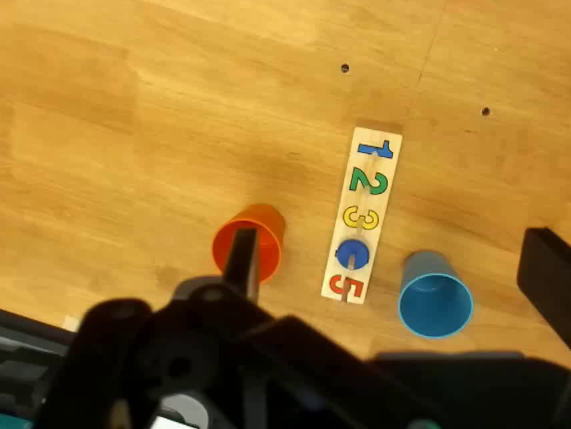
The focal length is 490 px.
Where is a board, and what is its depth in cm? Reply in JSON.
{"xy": [376, 144], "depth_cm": 55.0}
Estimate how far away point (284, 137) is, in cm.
56.4
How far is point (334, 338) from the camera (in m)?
0.630
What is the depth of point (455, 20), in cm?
50.4
